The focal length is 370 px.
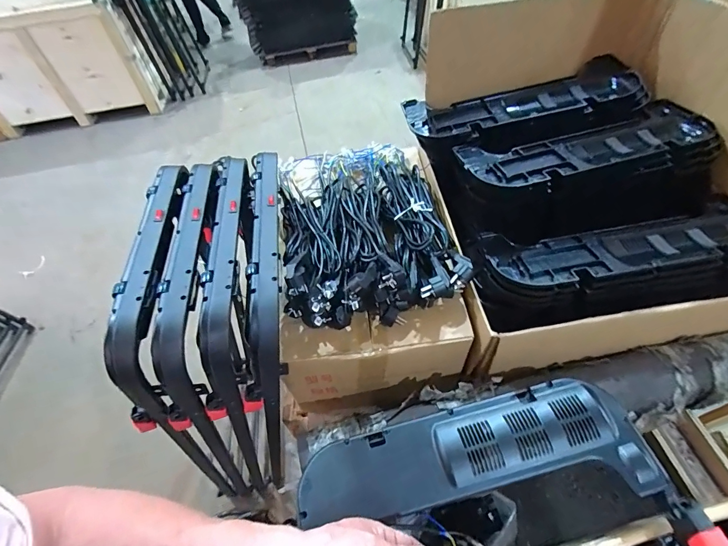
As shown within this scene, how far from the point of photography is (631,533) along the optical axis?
0.496 metres

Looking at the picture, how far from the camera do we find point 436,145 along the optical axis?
30.92 inches

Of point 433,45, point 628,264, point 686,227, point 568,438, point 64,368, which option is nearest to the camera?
point 568,438

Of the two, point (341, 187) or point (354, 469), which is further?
point (341, 187)

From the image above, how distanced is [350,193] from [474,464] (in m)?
0.552

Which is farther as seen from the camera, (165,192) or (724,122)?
(724,122)

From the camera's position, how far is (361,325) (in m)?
0.653

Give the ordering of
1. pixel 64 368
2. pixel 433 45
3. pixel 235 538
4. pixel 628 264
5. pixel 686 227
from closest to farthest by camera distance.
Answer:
pixel 235 538, pixel 628 264, pixel 686 227, pixel 433 45, pixel 64 368

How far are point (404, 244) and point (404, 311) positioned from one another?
12.0 centimetres

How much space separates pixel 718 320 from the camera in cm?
64.2

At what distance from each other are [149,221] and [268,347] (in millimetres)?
315

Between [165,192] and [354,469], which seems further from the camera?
[165,192]

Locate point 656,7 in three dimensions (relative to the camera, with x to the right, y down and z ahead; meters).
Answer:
(0.594, -0.539, 0.752)

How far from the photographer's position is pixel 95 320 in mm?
1839

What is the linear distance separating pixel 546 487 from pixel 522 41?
0.909 m

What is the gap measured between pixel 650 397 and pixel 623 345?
94 mm

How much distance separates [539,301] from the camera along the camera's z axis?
62.5 cm

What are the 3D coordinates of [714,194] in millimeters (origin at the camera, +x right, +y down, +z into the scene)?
(690, -154, 729)

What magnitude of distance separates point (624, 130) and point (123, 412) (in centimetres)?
236.9

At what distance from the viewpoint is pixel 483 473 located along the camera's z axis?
500 mm

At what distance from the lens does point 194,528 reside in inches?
14.38

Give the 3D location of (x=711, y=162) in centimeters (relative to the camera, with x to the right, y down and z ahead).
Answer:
(64.9, -20.6, 69.0)

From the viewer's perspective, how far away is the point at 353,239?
27.63 inches
